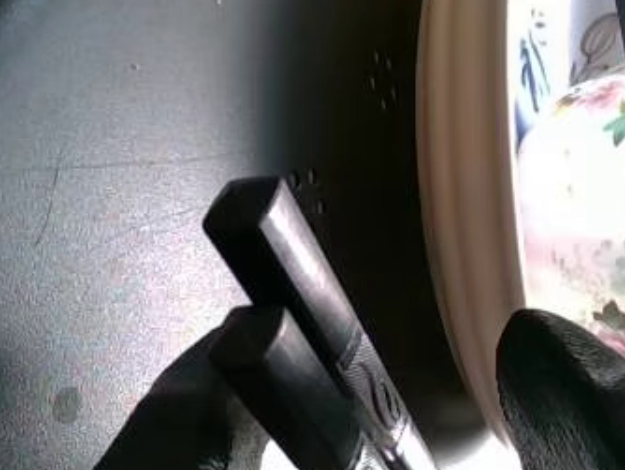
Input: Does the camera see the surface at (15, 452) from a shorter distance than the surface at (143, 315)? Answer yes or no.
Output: Yes
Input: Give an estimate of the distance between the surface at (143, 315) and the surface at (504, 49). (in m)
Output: 0.097 m
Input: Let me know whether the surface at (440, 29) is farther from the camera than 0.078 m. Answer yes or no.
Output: Yes
